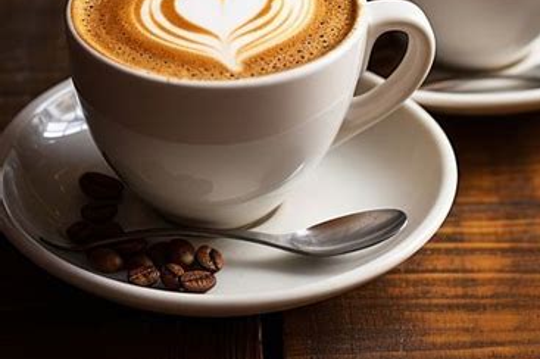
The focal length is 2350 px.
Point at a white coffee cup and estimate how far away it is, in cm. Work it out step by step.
Location: (240, 119)
Opposite edges: (102, 152), (425, 72)
Size in the image = √((425 - 102)² + (152 - 72)²) = 333 px
Actual size ≈ 10.6 cm
Depth = focal length · actual size / size in the image = 2350 · 10.6 / 333 = 74.8 cm
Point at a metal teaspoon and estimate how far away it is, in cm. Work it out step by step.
Location: (295, 243)
Opposite edges: (41, 243), (403, 225)
Size in the image = √((403 - 41)² + (243 - 225)²) = 362 px
Actual size ≈ 11.8 cm
Depth = focal length · actual size / size in the image = 2350 · 11.8 / 362 = 76.6 cm
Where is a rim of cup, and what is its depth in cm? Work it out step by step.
Location: (221, 83)
Opposite edges: (68, 21), (362, 15)
Size in the image = √((362 - 68)² + (21 - 15)²) = 294 px
Actual size ≈ 9.1 cm
Depth = focal length · actual size / size in the image = 2350 · 9.1 / 294 = 72.7 cm
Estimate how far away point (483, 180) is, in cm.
82.9
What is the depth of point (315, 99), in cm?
74.3
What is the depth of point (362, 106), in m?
0.792
